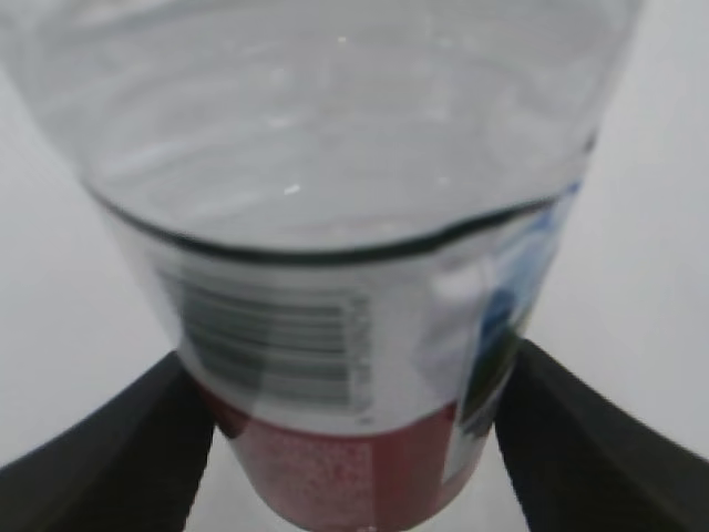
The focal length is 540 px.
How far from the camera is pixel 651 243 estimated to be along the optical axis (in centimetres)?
21.0

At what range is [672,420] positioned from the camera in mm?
163

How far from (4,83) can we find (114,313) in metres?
0.20

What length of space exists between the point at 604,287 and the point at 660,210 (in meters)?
0.05

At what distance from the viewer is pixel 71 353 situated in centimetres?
18.7

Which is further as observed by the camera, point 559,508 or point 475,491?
point 475,491

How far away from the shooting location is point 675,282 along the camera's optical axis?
197mm

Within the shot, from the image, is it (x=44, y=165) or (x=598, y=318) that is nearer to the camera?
(x=598, y=318)

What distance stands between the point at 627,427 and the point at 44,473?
0.08 m

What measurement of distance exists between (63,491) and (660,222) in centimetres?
22.1

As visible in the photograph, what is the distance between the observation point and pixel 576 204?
0.23m

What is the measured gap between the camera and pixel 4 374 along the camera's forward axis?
18.3 centimetres

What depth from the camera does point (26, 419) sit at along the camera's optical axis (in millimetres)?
171

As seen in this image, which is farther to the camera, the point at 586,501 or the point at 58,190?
the point at 58,190

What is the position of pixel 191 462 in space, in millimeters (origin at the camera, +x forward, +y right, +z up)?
(100, -30, -39)

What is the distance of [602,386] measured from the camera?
0.17 m

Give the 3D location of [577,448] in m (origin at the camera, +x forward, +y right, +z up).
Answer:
(0.082, 0.033, -0.030)
